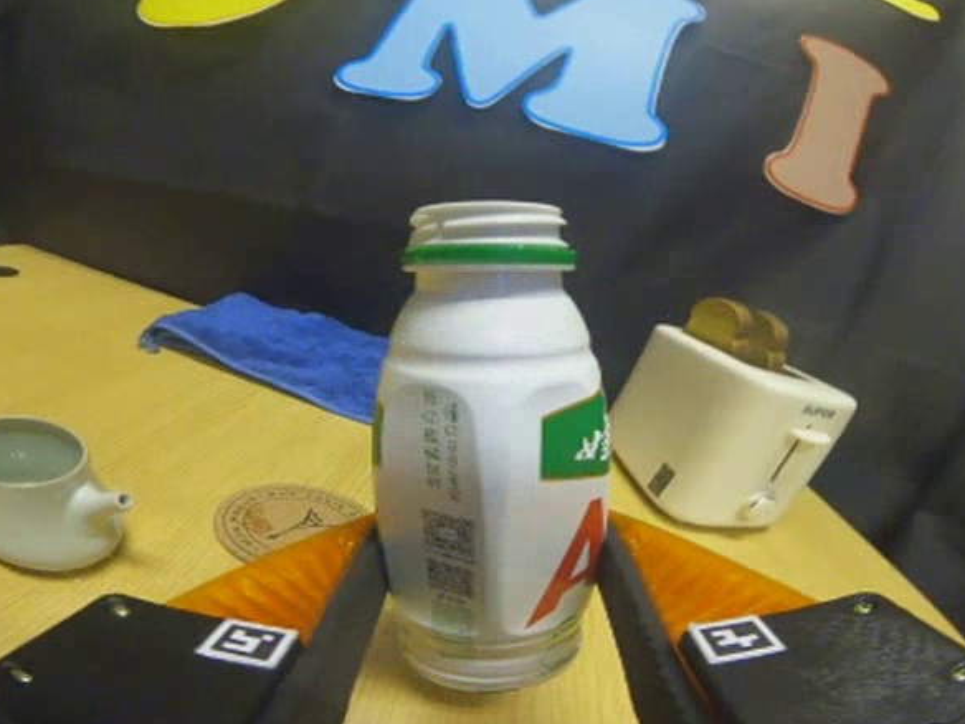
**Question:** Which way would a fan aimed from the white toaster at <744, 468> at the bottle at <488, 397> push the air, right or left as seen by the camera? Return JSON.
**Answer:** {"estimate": "left"}

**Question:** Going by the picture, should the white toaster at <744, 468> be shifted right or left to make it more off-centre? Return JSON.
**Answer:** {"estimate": "right"}

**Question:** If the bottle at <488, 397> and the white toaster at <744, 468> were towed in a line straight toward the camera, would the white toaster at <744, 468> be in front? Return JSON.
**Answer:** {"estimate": "no"}

